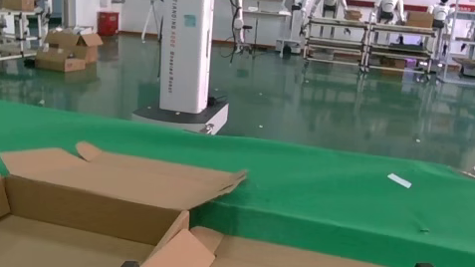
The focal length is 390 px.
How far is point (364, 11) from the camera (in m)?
6.238
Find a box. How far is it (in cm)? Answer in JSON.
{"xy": [418, 20], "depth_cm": 569.1}
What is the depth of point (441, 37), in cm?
565.2
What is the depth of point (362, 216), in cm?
53.5
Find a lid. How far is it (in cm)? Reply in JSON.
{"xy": [128, 177], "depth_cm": 58.5}
